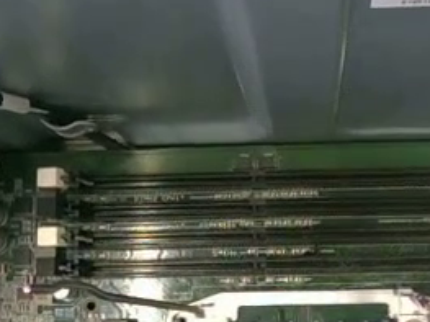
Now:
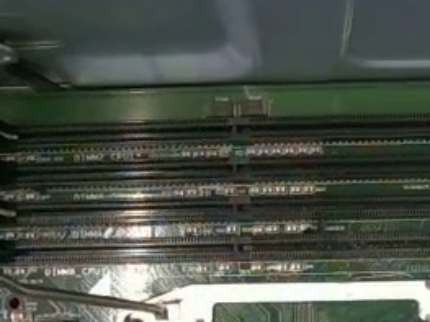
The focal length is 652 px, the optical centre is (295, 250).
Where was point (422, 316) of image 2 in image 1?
[391, 315]
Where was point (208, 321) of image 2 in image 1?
[234, 318]
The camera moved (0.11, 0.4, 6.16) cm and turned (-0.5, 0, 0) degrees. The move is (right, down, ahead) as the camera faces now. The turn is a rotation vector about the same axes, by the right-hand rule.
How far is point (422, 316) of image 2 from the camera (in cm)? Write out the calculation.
In image 1: (391, 315)
Lens distortion: small
Corrected for the turn = (391, 315) rotated by (0.5, 0, 0) degrees = (391, 309)
Disparity in x = 391 - 422 = -31 px
Pixels from centre = 391 - 295 = 96 px
Depth = (focal length · move right - pixels from centre · move ahead) / disparity = (652 · 0.11 - 96 · 6.16) / (-31) = (71.72 - 591.36) / (-31) = -519.64 / (-31) = 16.8 cm
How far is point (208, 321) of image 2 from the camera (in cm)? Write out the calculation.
In image 1: (234, 318)
Lens distortion: small
Corrected for the turn = (234, 318) rotated by (0.5, 0, 0) degrees = (234, 312)
Disparity in x = 234 - 208 = 26 px
Pixels from centre = 234 - 295 = -61 px
Depth = (focal length · move right - pixels from centre · move ahead) / disparity = (652 · 0.11 - (-61) · 6.16) / 26 = (71.72 - (-375.76)) / 26 = 447.48 / 26 = 17.2 cm
